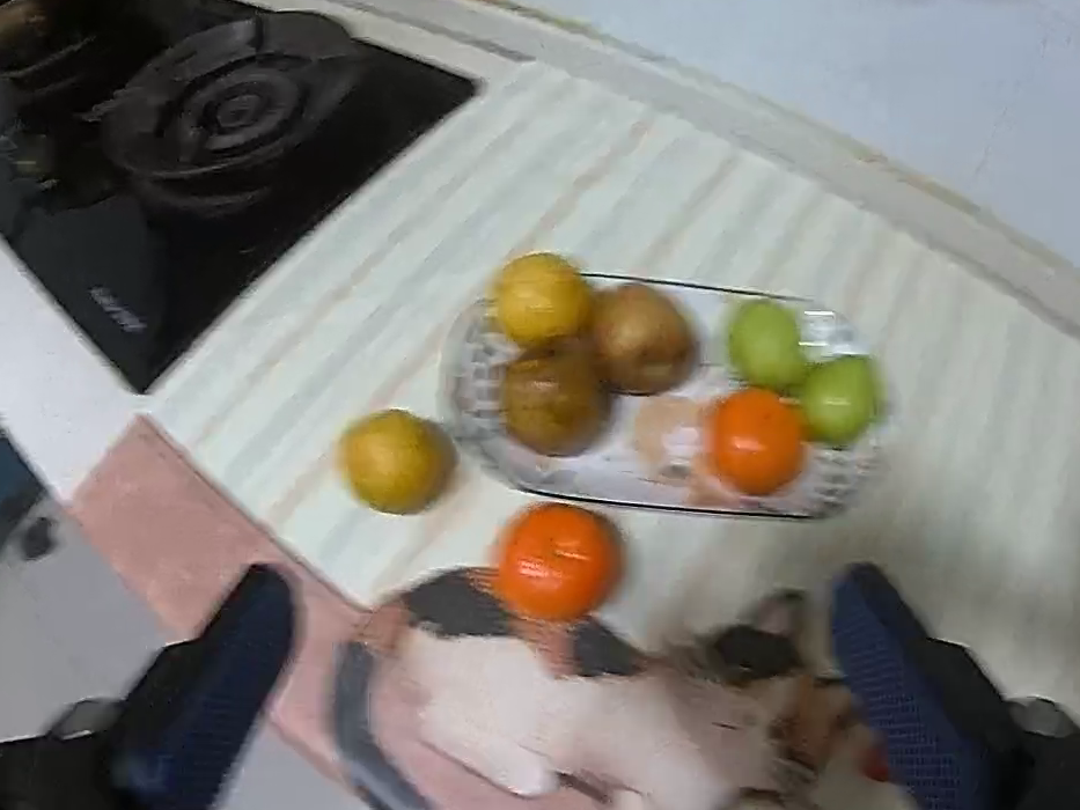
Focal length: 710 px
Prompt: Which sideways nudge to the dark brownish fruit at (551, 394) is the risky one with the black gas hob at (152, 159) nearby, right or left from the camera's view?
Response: Left

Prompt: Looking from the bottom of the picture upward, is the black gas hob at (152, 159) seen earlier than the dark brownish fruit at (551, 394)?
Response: No

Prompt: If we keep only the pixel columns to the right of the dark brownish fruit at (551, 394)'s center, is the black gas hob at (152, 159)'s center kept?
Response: No

